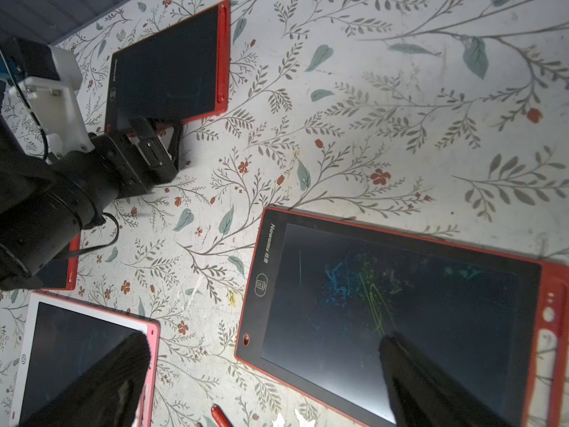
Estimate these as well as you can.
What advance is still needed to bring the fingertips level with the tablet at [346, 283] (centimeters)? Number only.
9.6
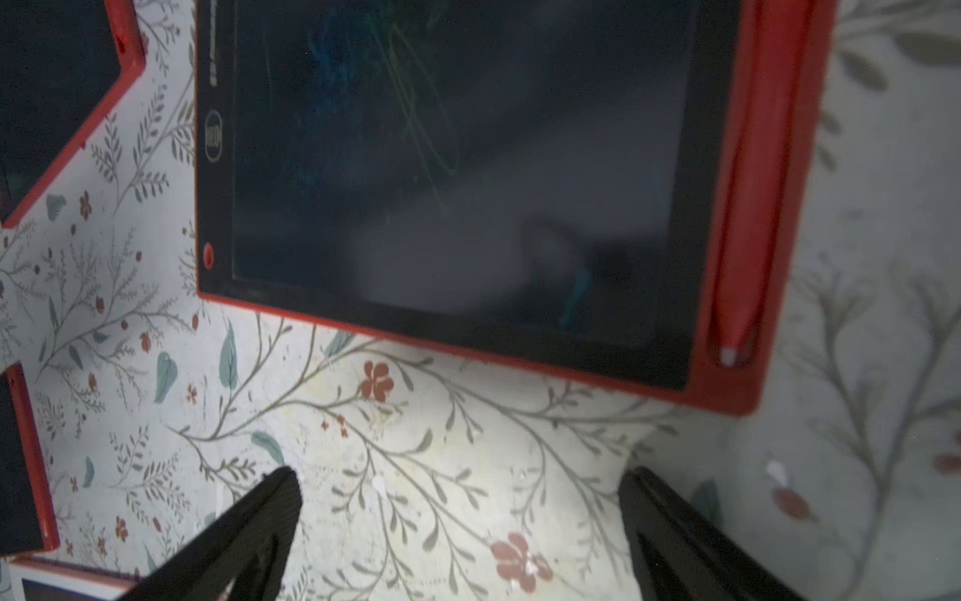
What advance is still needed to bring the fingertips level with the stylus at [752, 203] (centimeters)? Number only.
1.9
